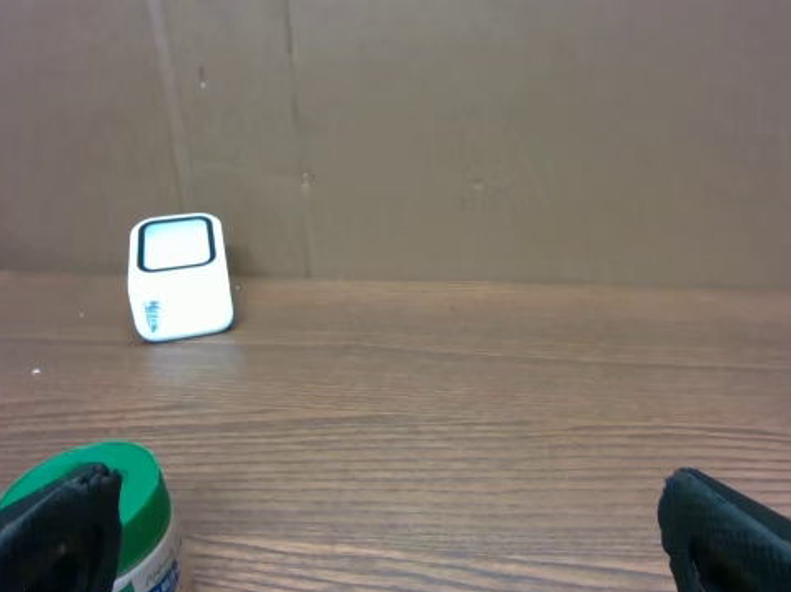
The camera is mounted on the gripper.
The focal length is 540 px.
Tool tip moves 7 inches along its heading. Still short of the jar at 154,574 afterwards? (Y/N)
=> N.
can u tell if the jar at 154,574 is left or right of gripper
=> Left, no doubt.
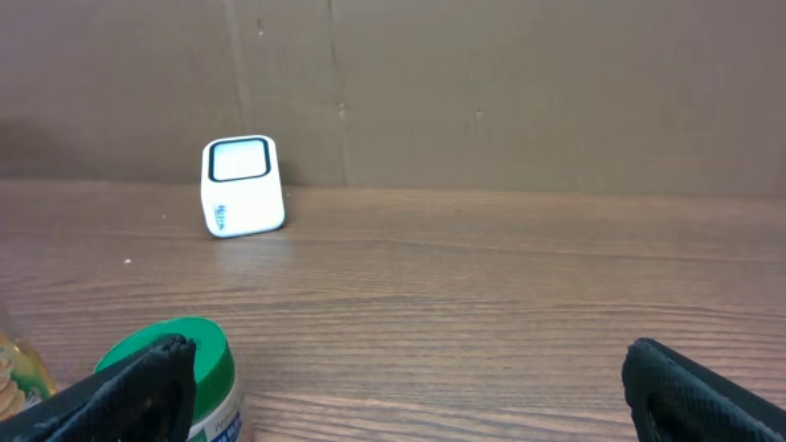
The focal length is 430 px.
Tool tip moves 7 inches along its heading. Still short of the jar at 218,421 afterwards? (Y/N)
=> N.
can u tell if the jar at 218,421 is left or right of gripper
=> Left, no doubt.
